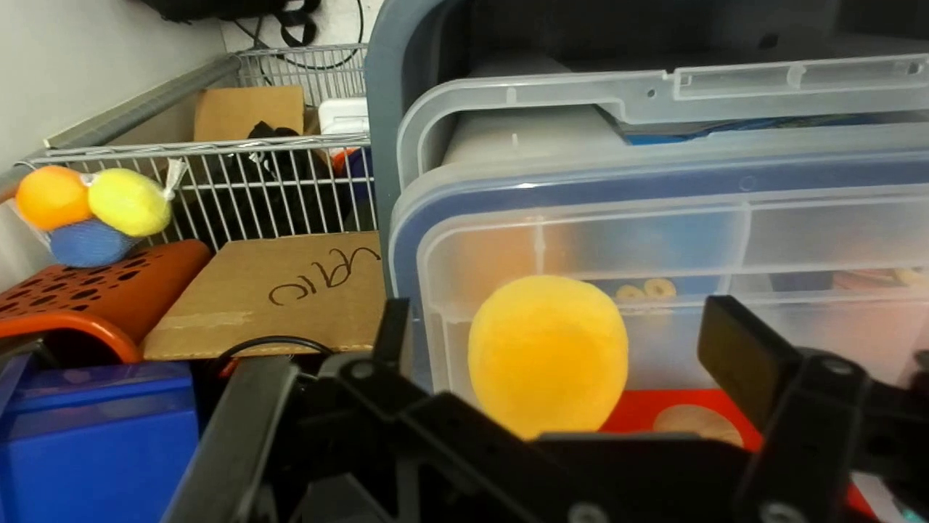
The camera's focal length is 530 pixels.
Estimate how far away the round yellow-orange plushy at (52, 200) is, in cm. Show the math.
True size: about 6.7 cm
Edges: (43, 167), (60, 226)
Size in pixels = sqrt((60 - 43)^2 + (226 - 167)^2) = 61 px
Distance from the camera = focal length * true size / size in pixels = 530 * 6.7 / 61 = 58.2 cm
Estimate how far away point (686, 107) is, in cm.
25.7
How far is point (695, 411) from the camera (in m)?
0.254
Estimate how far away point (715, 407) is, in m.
0.262
